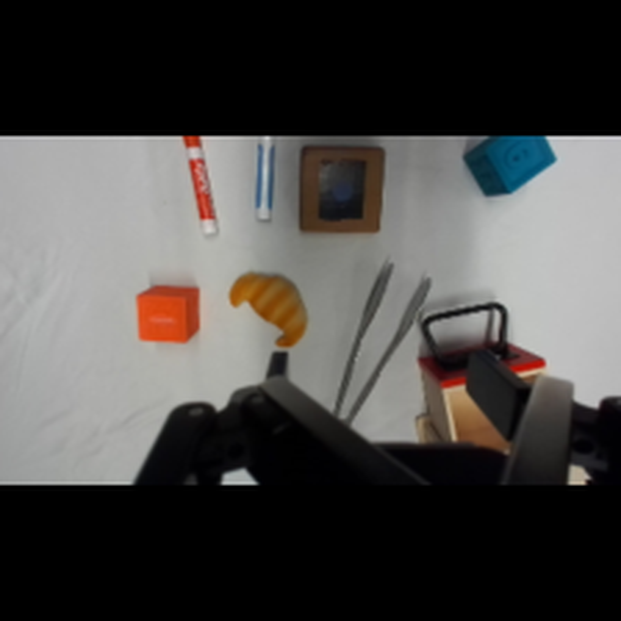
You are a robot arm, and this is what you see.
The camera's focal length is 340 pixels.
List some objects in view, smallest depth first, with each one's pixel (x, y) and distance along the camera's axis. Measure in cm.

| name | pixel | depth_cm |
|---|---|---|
| blue cube | [503, 164] | 35.1 |
| brown square box | [311, 156] | 35.7 |
| blue marker | [264, 181] | 38.4 |
| wooden box with handle | [528, 364] | 38.8 |
| orange cube | [170, 314] | 38.8 |
| red marker | [209, 223] | 39.4 |
| toy croissant | [273, 298] | 41.4 |
| metal tongs | [386, 273] | 42.9 |

